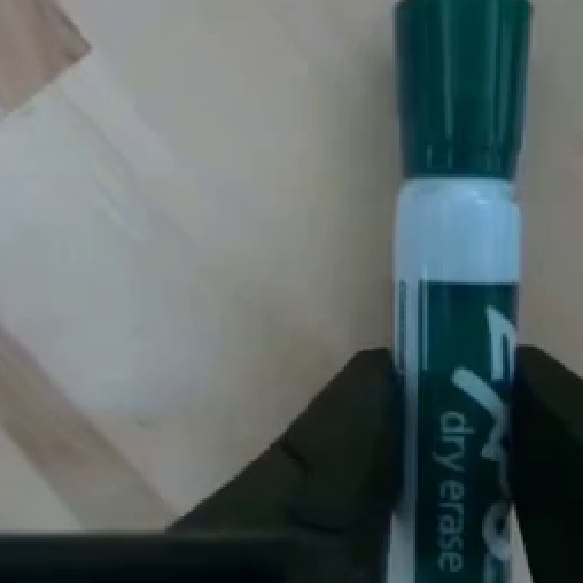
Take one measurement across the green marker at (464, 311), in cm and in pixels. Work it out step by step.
True span ≈ 1.5 cm
Endpoints: (396, 310), (515, 312)
Span in the image = √((515 - 396)² + (312 - 310)²) = 119 px
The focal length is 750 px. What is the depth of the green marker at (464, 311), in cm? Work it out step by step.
Depth = focal length × true span / span in the image = 750 × 1.5 / 119 = 9.5 cm
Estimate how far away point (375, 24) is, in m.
0.10
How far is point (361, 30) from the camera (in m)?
0.10
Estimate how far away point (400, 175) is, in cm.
10.1
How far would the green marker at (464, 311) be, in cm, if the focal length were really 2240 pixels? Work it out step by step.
Depth = focal length × true span / span in the image = 2240 × 1.5 / 119 = 28.2 cm
